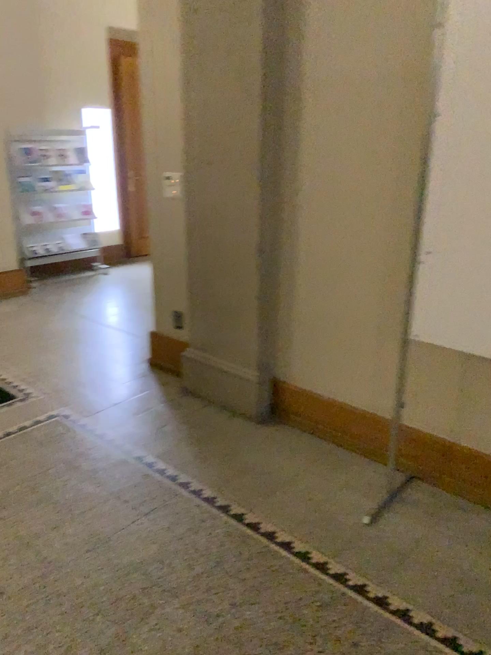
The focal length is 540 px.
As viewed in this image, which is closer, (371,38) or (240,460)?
(371,38)

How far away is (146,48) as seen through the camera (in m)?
3.06

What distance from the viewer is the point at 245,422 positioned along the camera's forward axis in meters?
2.94

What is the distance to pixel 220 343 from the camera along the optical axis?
3.04 metres

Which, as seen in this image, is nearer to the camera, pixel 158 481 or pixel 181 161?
pixel 158 481

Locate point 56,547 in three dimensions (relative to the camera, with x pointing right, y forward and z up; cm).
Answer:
(-71, 203, -85)

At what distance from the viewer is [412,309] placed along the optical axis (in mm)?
2049

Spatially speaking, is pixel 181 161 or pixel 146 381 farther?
pixel 146 381

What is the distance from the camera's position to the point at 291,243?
269 cm

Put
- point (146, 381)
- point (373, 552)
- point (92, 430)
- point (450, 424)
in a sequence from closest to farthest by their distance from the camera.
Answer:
point (373, 552) < point (450, 424) < point (92, 430) < point (146, 381)

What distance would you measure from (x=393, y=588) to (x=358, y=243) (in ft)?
4.58

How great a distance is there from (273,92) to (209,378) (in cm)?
156

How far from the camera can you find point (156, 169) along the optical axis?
3180 millimetres

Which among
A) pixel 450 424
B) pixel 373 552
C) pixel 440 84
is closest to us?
pixel 440 84

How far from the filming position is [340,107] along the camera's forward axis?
7.68ft

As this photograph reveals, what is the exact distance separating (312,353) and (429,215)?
1063mm

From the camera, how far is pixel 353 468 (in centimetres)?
254

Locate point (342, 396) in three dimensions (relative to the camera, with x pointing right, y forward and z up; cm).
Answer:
(49, 269, -38)

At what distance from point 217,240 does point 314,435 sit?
1139 millimetres

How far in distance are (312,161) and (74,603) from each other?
79.4 inches

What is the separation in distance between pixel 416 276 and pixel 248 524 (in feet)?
3.83

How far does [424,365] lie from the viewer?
2352 mm

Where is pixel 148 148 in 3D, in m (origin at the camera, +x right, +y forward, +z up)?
(-0.57, 3.22, 1.02)
